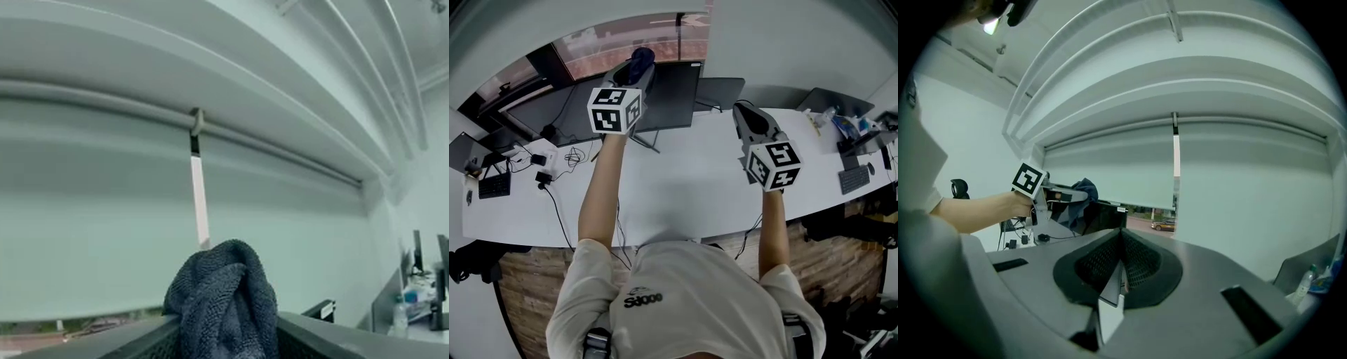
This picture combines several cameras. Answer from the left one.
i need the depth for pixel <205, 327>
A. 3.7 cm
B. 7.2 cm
B
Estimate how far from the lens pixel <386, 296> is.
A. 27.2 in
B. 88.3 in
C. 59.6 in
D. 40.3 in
A
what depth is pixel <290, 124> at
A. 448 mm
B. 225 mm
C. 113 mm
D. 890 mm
D
